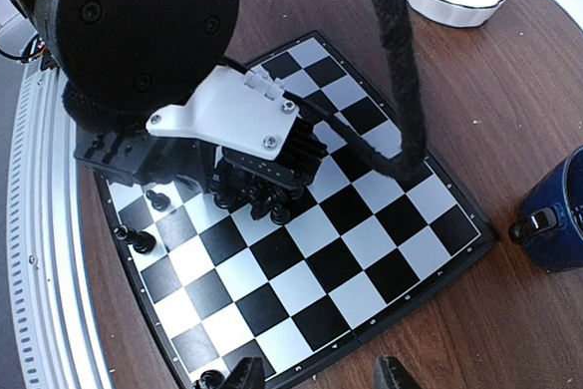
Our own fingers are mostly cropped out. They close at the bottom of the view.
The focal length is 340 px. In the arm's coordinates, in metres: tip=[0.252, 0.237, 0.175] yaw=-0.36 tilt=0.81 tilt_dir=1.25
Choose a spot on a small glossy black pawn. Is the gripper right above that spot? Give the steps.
Small glossy black pawn: pixel (143, 241)
Spot straight below the gripper: (328, 347)
Error right in the picture: about -0.150 m
Error up in the picture: about 0.079 m
Picture right, in the arm's axes = (cos(yaw), sin(yaw)) = (cos(-0.36), sin(-0.36)) = (0.936, -0.352)
Picture up, in the arm's axes = (-sin(yaw), cos(yaw)) = (0.352, 0.936)
Move = error right * picture right + error up * picture up = -0.150 * (0.936, -0.352) + 0.079 * (0.352, 0.936) = (-0.113, 0.127) m
New position = tip + move = (0.252, 0.237) + (-0.113, 0.127) = (0.139, 0.364) m
Length of the move = sqrt((-0.113)^2 + 0.127^2) = 0.170 m
Lined up (within 0.02 m)? 0.170 >= 0.02, so no
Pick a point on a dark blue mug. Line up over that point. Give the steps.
Dark blue mug: pixel (570, 226)
Spot straight below the gripper: (328, 347)
Error right in the picture: about 0.169 m
Error up in the picture: about 0.062 m
Picture right, in the arm's axes = (cos(yaw), sin(yaw)) = (cos(-0.36), sin(-0.36)) = (0.936, -0.352)
Picture up, in the arm's axes = (-sin(yaw), cos(yaw)) = (0.352, 0.936)
Move = error right * picture right + error up * picture up = 0.169 * (0.936, -0.352) + 0.062 * (0.352, 0.936) = (0.180, -0.001) m
New position = tip + move = (0.252, 0.237) + (0.180, -0.001) = (0.432, 0.236) m
Length of the move = sqrt(0.180^2 + (-0.001)^2) = 0.180 m
Lined up to begin with (within 0.02 m)? 0.180 >= 0.02, so no
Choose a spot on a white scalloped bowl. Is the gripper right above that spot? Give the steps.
White scalloped bowl: pixel (450, 14)
Spot straight below the gripper: (328, 347)
Error right in the picture: about 0.153 m
Error up in the picture: about 0.328 m
Picture right, in the arm's axes = (cos(yaw), sin(yaw)) = (cos(-0.36), sin(-0.36)) = (0.936, -0.352)
Picture up, in the arm's axes = (-sin(yaw), cos(yaw)) = (0.352, 0.936)
Move = error right * picture right + error up * picture up = 0.153 * (0.936, -0.352) + 0.328 * (0.352, 0.936) = (0.259, 0.253) m
New position = tip + move = (0.252, 0.237) + (0.259, 0.253) = (0.511, 0.490) m
Length of the move = sqrt(0.259^2 + 0.253^2) = 0.362 m
Lined up (within 0.02 m)? 0.362 >= 0.02, so no
